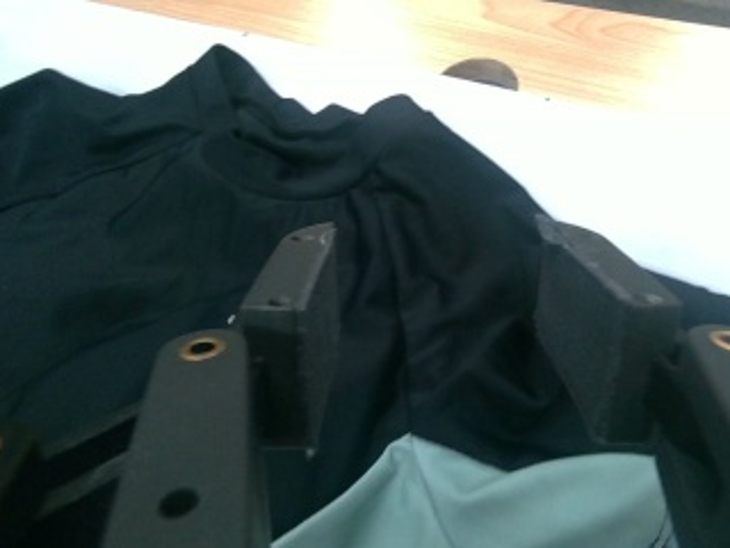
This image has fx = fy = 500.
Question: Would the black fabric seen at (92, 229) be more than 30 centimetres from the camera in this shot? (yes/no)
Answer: No.

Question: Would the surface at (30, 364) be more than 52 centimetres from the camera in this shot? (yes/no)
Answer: No.

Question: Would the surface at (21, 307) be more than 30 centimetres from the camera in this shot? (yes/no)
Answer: No.

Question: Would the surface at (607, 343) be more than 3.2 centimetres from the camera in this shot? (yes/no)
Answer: Yes.

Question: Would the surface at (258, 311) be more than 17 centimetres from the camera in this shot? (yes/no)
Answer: No.

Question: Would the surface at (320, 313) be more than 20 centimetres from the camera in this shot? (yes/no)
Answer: No.

